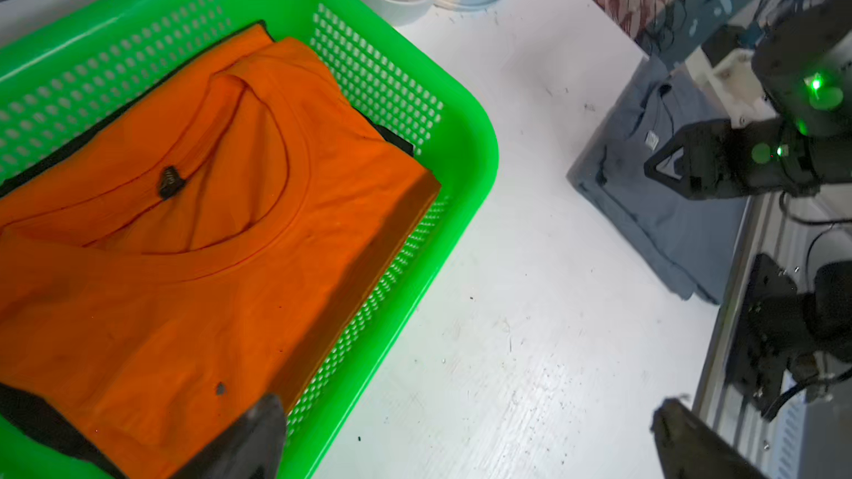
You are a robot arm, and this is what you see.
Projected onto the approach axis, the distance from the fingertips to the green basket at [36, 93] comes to 16 centimetres.
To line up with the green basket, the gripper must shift left.
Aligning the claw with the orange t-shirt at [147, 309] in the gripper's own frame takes 21 centimetres left and 7 centimetres down.
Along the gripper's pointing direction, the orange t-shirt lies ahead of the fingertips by 12 centimetres.
